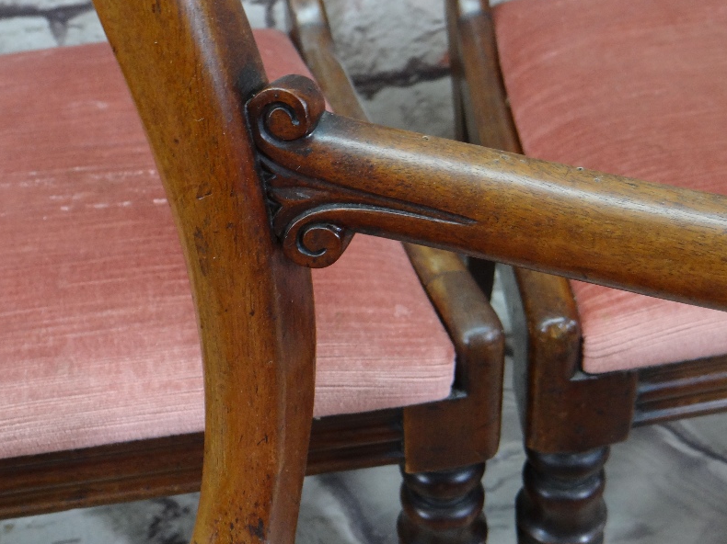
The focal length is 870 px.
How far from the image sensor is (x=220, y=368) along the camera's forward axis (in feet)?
1.36

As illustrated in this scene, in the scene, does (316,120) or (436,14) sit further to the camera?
(436,14)

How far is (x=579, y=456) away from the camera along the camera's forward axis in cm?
69

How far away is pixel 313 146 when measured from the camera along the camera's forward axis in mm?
370

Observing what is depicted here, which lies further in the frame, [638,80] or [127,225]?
[638,80]

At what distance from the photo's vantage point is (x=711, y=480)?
1.19 metres

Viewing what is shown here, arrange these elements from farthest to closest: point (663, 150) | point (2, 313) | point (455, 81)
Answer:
point (455, 81) → point (663, 150) → point (2, 313)

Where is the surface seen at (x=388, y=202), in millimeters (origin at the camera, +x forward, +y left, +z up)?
(379, -11, 30)

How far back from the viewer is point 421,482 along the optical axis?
68cm

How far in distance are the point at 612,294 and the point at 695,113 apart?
0.71 ft

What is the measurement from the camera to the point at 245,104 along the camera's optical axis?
0.36 meters

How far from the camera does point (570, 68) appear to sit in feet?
2.73

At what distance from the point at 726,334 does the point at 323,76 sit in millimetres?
472

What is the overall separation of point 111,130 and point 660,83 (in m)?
0.50

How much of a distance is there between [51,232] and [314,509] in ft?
2.16

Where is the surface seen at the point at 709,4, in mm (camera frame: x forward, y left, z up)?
(916, -360, 279)

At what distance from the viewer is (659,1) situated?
0.92 m

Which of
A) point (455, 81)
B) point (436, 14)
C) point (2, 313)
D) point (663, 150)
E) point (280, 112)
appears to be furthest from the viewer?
point (436, 14)

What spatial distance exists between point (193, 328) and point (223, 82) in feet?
0.86

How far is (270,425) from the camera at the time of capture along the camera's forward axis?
1.41 feet

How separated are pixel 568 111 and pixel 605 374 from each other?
0.83 feet

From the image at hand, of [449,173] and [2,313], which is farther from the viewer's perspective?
[2,313]

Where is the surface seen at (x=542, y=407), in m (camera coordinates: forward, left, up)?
(0.65, -0.13, -0.10)
